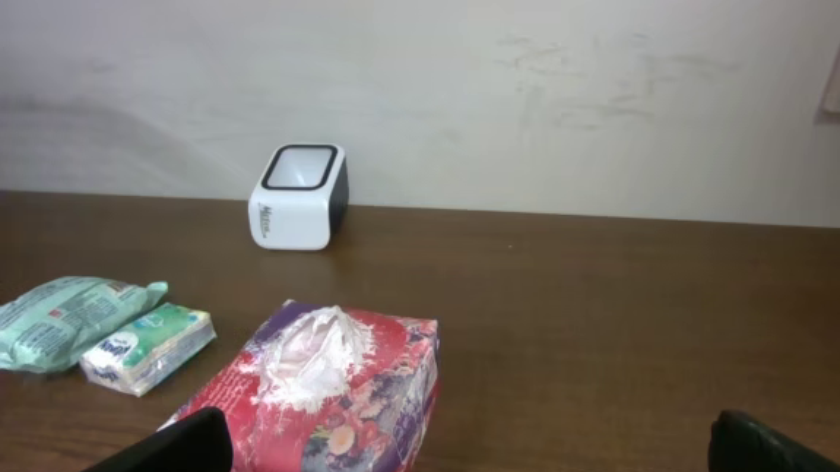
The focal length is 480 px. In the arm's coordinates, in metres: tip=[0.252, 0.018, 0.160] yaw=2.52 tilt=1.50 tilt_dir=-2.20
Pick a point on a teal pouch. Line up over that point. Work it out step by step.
Teal pouch: pixel (56, 320)
Where the gripper would land: below the picture
Gap right in the picture ≈ -0.297 m
Gap up in the picture ≈ 0.213 m
Picture right, in the arm's axes = (cos(yaw), sin(yaw)) = (cos(2.52), sin(2.52)) = (-0.813, 0.582)
Picture up, in the arm's axes = (-sin(yaw), cos(yaw)) = (-0.582, -0.813)
Move = gap right · picture right + gap up · picture up = -0.297 · (-0.813, 0.582) + 0.213 · (-0.582, -0.813) = (0.117, -0.346) m
New position = tip + move = (0.252, 0.018) + (0.117, -0.346) = (0.369, -0.328) m
Length of the move = √(0.117² + (-0.346)²) = 0.365 m
Lined up already (within 0.02 m)? 0.365 ≥ 0.02, so no
